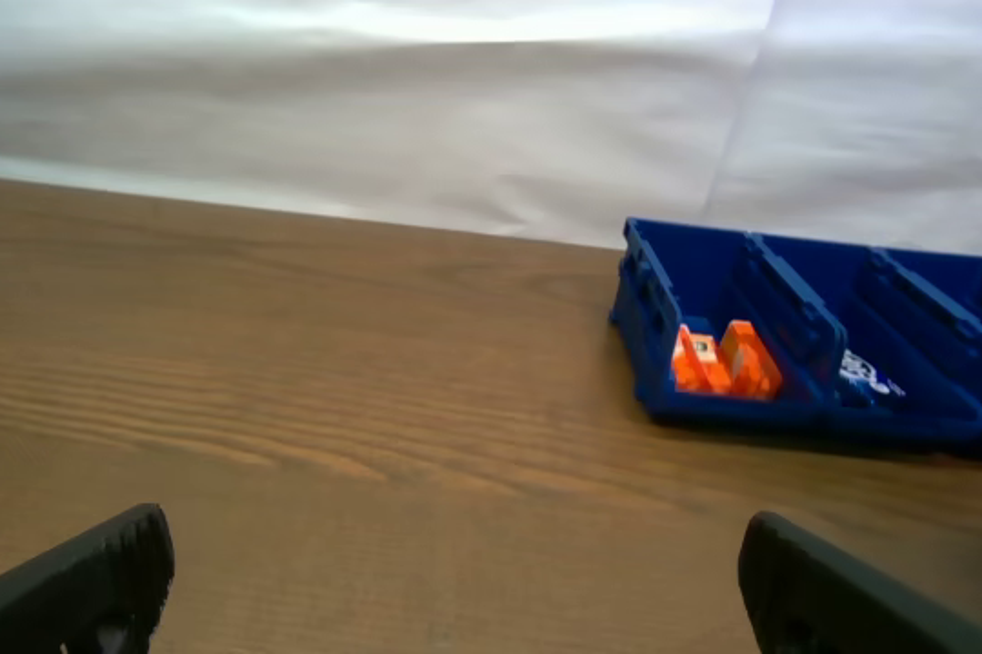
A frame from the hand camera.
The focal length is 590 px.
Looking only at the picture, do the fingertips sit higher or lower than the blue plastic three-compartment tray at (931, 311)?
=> lower
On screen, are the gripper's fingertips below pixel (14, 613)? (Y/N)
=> N
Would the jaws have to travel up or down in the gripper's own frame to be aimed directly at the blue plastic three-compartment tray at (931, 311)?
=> down
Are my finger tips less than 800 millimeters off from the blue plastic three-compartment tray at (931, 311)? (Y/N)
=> Y
